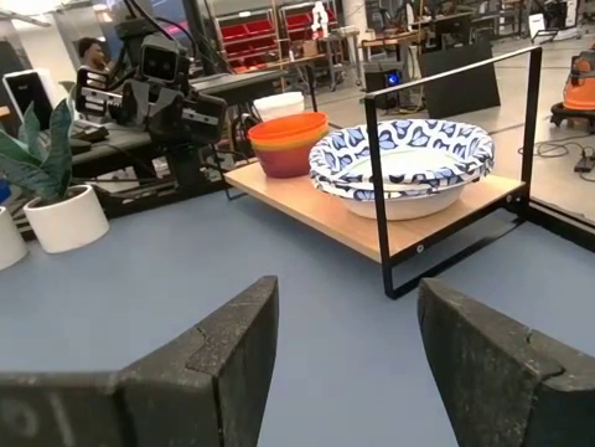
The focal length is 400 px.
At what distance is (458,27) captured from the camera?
3510 mm

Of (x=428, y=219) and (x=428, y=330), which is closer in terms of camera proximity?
(x=428, y=330)

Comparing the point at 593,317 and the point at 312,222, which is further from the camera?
the point at 312,222

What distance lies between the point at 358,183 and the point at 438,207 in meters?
0.08

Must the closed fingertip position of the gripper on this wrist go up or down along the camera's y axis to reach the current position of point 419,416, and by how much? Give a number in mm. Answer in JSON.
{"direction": "down", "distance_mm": 102}

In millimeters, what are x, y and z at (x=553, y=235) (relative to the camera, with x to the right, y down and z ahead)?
(264, 12, 400)

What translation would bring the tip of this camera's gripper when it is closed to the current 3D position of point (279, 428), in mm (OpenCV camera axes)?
(-26, 115, 151)

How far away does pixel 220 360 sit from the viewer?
0.212 ft

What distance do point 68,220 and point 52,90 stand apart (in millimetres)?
1233

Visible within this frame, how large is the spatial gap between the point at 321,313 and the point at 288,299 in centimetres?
4.3

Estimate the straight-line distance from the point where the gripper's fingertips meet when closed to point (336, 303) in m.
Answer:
0.27

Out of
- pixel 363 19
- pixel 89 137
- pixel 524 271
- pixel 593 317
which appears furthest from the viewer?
pixel 363 19

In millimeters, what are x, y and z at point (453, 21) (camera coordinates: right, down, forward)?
(1379, -1783, 3482)

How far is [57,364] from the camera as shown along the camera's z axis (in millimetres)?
367

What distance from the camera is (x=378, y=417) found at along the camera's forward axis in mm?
253

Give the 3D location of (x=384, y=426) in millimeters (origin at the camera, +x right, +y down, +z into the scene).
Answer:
(55, 126, 247)

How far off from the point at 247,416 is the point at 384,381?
224mm

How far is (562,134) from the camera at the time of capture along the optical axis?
9.085 feet

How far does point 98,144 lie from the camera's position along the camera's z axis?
1011mm

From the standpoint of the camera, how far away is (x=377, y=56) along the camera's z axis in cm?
403.7

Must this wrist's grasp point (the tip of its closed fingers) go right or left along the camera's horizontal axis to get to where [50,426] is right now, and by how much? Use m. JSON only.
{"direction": "left", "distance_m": 0.037}

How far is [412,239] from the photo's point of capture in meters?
0.35

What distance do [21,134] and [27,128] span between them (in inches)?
0.74

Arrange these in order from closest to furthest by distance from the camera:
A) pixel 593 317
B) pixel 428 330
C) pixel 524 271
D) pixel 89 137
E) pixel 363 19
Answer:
1. pixel 428 330
2. pixel 593 317
3. pixel 524 271
4. pixel 89 137
5. pixel 363 19

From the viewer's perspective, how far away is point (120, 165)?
3.250 ft

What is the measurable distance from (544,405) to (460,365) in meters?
0.03
